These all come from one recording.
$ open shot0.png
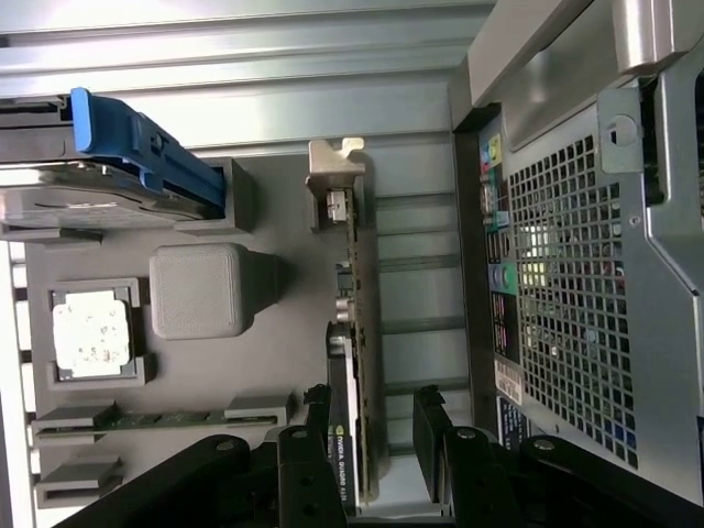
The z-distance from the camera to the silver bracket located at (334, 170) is 6.0 inches.
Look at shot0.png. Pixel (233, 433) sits 10.5 inches from the camera.
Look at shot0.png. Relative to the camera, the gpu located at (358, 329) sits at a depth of 7.8 inches.
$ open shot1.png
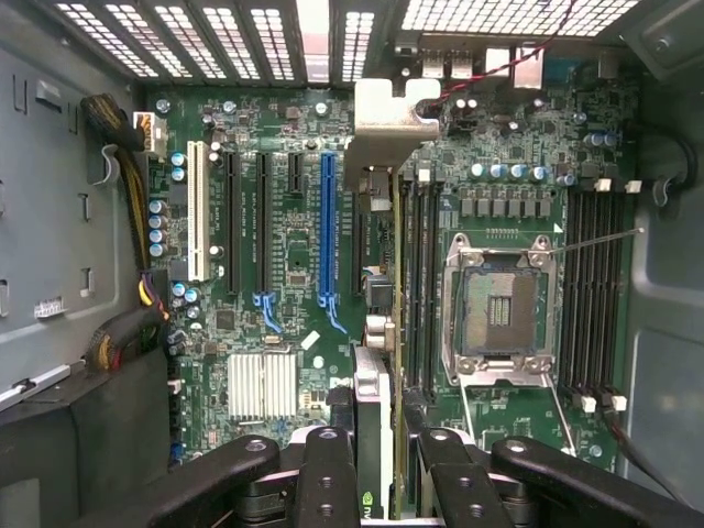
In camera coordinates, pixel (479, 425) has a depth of 11.9 inches.
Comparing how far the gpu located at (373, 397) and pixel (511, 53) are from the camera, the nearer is the gpu located at (373, 397).
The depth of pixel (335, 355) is 11.5 inches.
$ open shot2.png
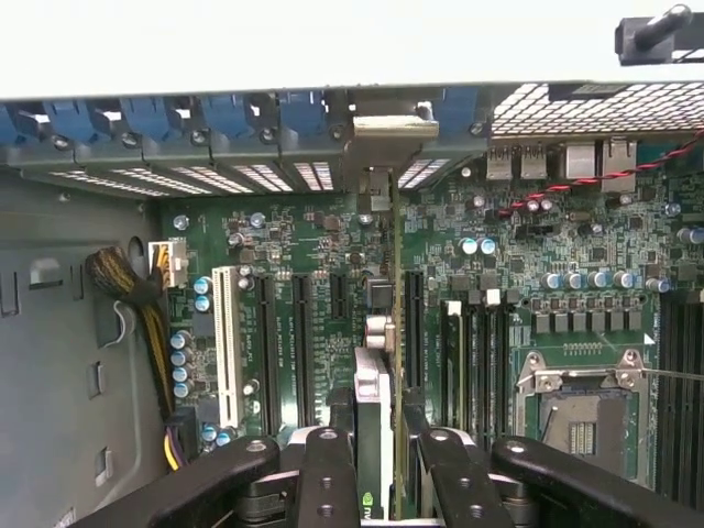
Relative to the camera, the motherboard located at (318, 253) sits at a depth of 9.5 inches.
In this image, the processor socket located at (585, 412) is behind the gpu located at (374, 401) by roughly 4.6 inches.
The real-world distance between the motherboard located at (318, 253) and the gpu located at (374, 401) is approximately 4.9 inches.
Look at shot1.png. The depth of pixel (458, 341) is 11.6 inches.
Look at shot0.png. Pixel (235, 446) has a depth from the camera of 3.9 inches.
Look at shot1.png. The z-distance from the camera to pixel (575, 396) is 11.1 inches.
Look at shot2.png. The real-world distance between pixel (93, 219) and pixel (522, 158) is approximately 8.1 inches.
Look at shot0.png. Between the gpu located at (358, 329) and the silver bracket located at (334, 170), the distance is 3.1 inches.
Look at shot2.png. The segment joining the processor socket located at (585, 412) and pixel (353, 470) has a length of 8.2 inches.
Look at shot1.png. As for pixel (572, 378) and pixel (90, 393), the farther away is pixel (572, 378).
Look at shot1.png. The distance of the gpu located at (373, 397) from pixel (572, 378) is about 8.8 inches.
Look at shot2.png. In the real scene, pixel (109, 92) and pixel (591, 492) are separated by 4.9 inches, point to point.
